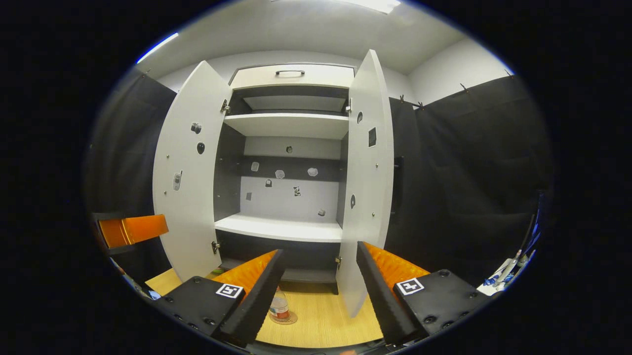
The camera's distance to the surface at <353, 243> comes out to 35.8 centimetres.
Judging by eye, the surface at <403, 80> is 142.7 centimetres from the camera.
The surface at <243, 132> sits 66.2 centimetres from the camera.
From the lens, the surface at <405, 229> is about 94.8 centimetres away.
